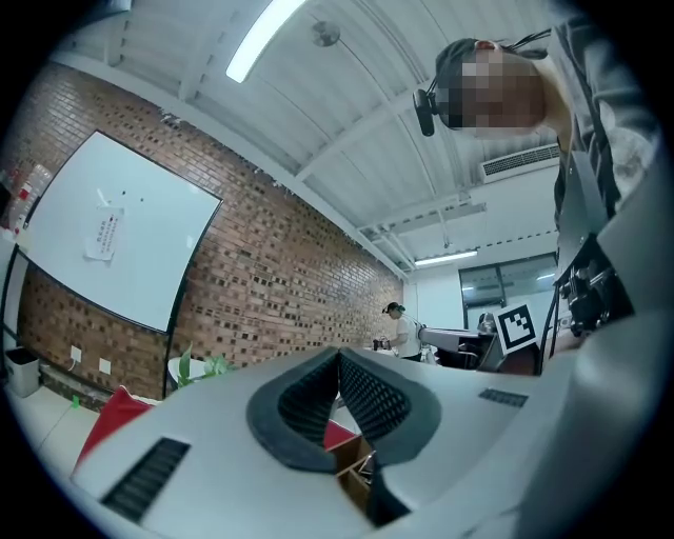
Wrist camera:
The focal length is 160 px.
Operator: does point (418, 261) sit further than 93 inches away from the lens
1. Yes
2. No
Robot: 1
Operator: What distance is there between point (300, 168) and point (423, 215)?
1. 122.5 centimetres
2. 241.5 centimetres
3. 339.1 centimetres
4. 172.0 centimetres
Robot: 2
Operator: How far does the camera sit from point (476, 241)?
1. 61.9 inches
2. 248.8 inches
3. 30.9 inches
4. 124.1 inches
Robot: 4
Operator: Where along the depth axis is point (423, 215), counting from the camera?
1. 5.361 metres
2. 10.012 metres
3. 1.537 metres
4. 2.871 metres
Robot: 4
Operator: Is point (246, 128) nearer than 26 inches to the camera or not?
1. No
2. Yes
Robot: 1
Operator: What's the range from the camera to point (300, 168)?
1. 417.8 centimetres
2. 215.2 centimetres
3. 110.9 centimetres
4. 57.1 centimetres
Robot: 2
